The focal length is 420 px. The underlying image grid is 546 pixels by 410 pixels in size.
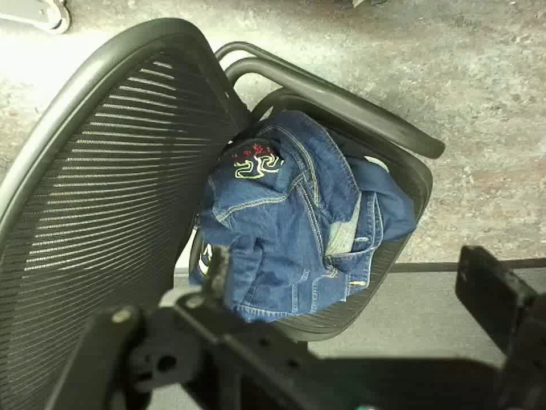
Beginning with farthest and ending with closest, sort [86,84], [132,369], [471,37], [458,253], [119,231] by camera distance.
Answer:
[458,253] → [471,37] → [119,231] → [86,84] → [132,369]

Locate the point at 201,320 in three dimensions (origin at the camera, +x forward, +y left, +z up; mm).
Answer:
(107, 18, -30)

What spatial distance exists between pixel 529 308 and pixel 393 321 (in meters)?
1.43

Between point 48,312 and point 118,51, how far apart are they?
13.07 inches

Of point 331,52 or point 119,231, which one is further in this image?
point 331,52

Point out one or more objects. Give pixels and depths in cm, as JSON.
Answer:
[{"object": "armrest", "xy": [340, 106], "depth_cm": 62.2}]

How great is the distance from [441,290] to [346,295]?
0.68 metres

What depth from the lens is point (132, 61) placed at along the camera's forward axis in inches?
14.28

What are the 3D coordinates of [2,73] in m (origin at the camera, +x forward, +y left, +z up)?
(1.269, 0.835, 0.407)

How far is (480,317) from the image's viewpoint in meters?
0.14

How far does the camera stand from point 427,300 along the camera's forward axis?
143.5cm

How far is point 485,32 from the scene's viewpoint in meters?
1.19

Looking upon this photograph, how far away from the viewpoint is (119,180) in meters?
0.49

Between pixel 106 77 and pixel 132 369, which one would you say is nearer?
pixel 132 369

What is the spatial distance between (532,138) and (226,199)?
102.5 centimetres

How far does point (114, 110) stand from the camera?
391 millimetres

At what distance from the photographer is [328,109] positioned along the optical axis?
637mm

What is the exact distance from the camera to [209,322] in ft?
0.35
